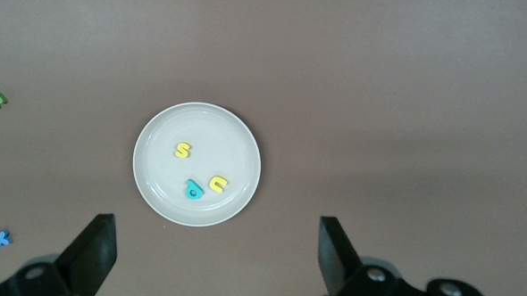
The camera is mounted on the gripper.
tcp to the plate seen at 194,142 along the approach axis, how far
1. 380 mm 2. 252 mm
1. 380 mm

Tell me whether the plate seen at 194,142 is left or right of the end effector.
1. left 2. right
1. left

